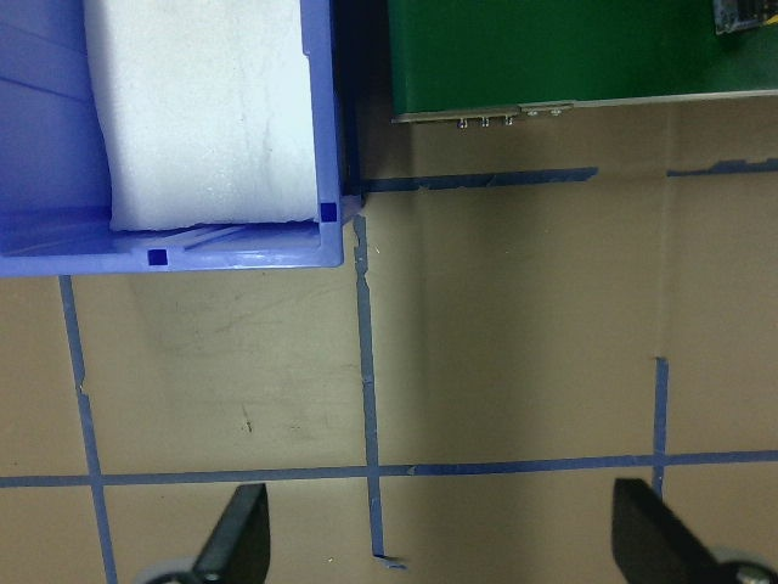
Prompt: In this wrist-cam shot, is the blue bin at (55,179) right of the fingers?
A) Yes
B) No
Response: B) No

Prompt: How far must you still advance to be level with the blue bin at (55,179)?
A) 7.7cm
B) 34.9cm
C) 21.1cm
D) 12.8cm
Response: C) 21.1cm

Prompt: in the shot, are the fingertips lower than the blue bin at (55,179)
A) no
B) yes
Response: B) yes

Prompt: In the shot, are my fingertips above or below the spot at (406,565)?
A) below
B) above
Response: B) above

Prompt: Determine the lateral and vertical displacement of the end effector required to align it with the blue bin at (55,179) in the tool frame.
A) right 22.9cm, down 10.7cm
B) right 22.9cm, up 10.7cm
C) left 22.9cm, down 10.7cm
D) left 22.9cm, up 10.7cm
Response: D) left 22.9cm, up 10.7cm

